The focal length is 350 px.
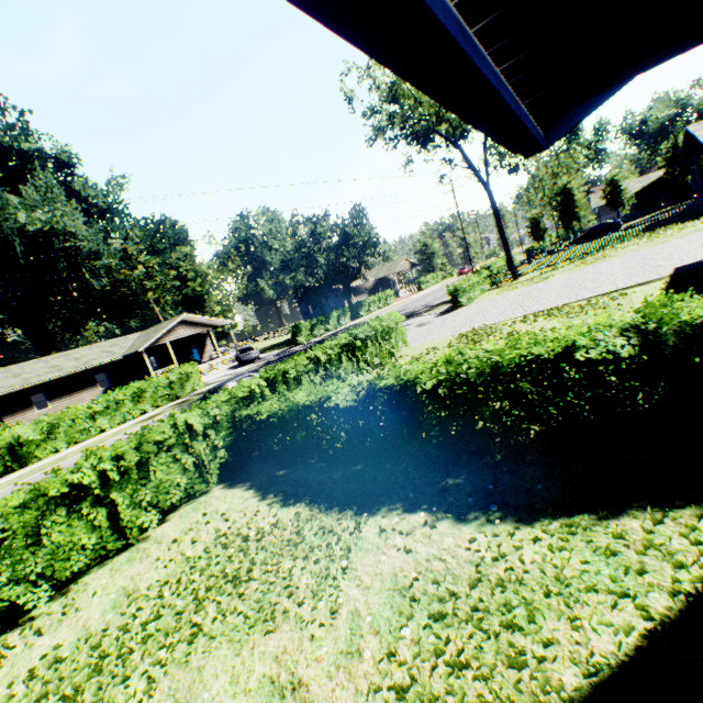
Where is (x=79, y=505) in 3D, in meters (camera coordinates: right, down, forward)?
(-5.22, 2.97, 6.75)

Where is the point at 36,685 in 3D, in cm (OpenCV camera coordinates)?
(-416, 442, 464)

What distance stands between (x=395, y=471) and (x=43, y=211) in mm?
54613

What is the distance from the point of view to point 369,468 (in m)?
7.36

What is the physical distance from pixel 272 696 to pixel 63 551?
5445 millimetres

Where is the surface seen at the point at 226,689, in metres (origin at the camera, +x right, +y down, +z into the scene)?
(-1.33, 3.60, 3.74)

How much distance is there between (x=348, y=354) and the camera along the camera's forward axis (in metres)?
14.1

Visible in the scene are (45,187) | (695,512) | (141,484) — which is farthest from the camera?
(45,187)

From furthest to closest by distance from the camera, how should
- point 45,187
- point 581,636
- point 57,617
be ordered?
1. point 45,187
2. point 57,617
3. point 581,636

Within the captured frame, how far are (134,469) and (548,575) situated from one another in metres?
7.81

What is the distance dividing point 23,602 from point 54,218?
47871mm

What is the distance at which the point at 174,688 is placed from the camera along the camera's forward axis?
3988 mm

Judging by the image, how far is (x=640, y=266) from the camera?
49.1ft

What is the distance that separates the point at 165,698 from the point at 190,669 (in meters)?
0.31

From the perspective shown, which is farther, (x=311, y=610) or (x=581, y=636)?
(x=311, y=610)

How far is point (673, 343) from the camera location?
4188 millimetres

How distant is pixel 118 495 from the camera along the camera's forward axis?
7.21 meters

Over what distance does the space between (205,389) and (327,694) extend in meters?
24.9

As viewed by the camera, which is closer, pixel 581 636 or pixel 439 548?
pixel 581 636

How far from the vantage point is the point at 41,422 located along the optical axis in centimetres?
1939

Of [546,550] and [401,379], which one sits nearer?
[546,550]

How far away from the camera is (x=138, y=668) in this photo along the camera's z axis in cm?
441

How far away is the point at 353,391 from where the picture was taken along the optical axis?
23.6 ft
